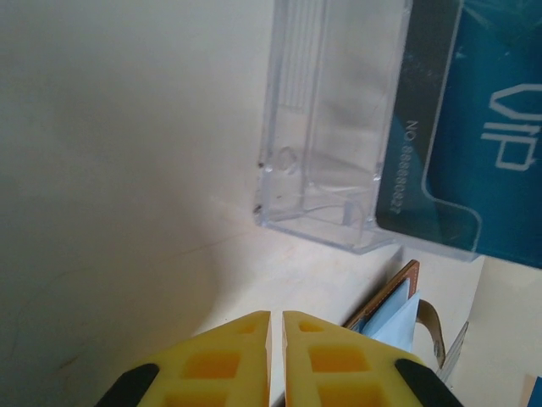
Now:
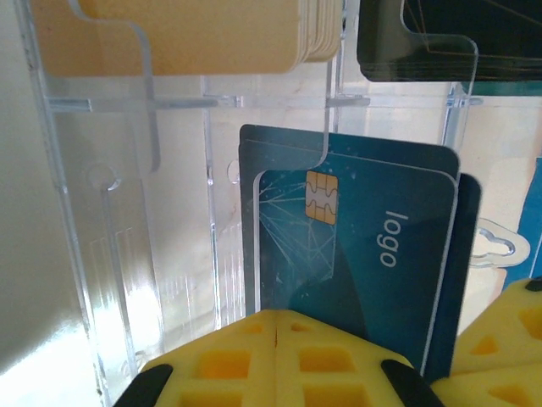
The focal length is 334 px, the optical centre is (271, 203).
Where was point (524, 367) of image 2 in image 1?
out of view
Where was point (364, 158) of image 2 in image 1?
moved
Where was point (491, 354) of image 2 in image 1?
out of view
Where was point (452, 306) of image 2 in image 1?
out of view
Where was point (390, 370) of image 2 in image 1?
on the gripper
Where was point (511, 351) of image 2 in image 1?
out of view
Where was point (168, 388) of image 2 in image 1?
on the gripper
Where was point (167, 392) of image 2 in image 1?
on the gripper
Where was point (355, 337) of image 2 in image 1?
on the gripper
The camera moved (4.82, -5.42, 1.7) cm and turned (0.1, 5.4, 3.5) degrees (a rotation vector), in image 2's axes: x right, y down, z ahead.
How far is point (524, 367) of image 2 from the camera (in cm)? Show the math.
Same point in image 1: out of view, so can't triangulate
Estimated depth ≈ 6.5 cm
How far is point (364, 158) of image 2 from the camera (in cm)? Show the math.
Same point in image 1: it moved, so can't triangulate
Estimated depth ≈ 6.5 cm
